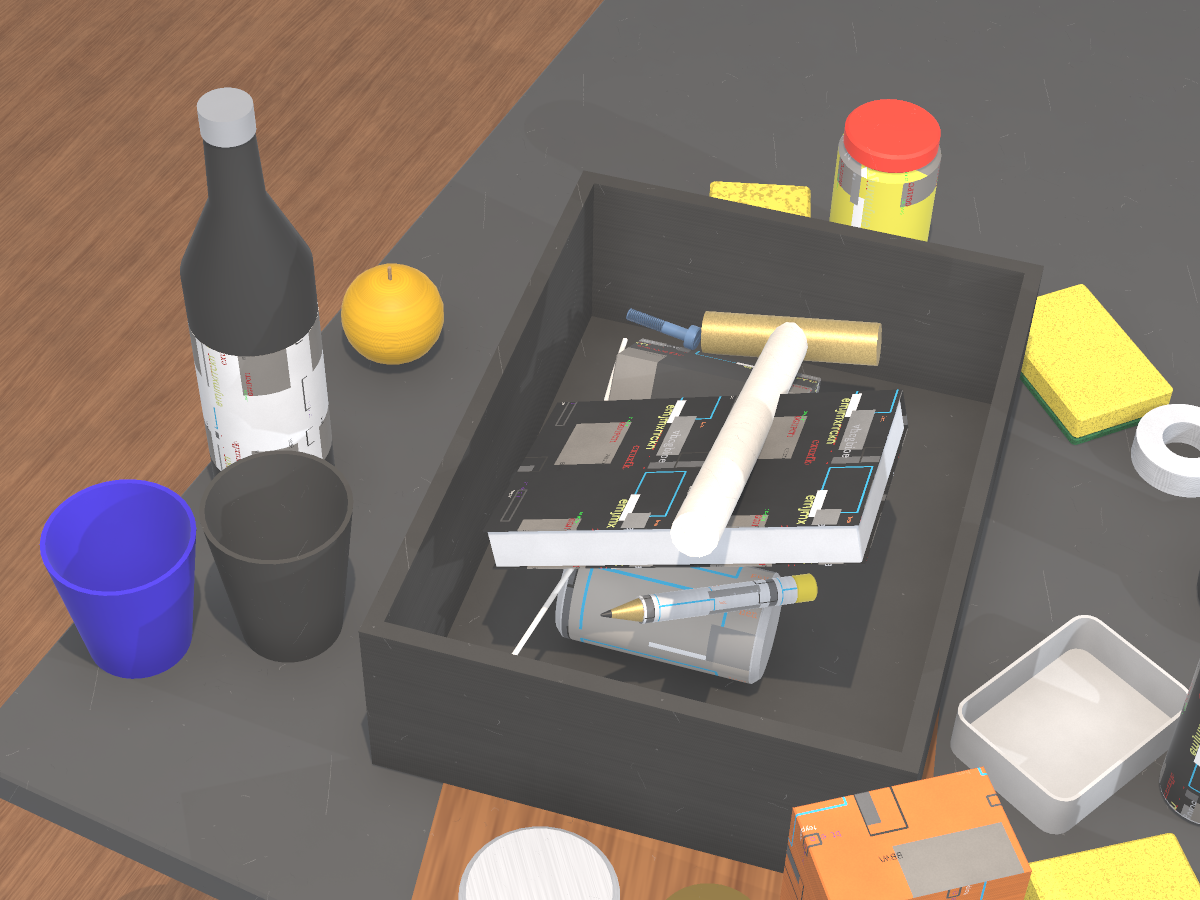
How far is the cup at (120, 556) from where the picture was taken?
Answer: approx. 130 centimetres
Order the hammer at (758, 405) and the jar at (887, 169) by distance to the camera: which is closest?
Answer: the hammer
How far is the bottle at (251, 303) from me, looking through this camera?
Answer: approx. 123 centimetres
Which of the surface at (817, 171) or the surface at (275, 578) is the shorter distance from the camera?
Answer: the surface at (275, 578)
